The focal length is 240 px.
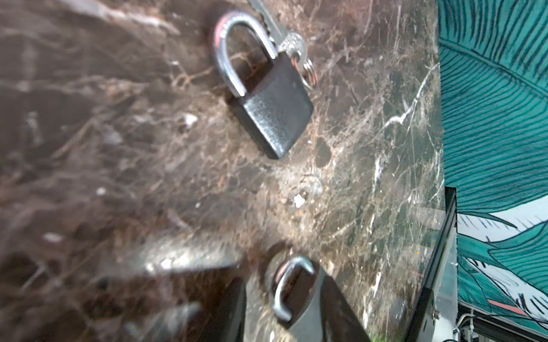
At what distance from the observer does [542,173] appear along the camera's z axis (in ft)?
1.137

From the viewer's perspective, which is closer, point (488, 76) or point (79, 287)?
point (79, 287)

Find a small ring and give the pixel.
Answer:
(308,74)

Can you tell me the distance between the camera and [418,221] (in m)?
0.285

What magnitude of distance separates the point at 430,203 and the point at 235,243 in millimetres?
322

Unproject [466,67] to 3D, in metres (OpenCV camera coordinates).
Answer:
(0.295, -0.148, 0.347)

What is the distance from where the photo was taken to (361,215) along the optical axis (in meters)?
0.176

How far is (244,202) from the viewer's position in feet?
0.327

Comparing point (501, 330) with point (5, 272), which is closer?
point (5, 272)

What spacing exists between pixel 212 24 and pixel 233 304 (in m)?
0.089

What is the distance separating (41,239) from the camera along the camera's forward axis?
0.193ft

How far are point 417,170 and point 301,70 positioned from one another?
219 millimetres

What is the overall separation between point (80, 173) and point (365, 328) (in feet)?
0.714

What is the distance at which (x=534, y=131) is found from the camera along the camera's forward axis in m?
0.329

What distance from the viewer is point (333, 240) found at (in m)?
0.152

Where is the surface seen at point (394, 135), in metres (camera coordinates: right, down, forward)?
(0.110, -0.031, 0.212)

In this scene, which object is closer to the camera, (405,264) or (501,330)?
(405,264)

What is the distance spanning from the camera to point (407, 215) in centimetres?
25.4
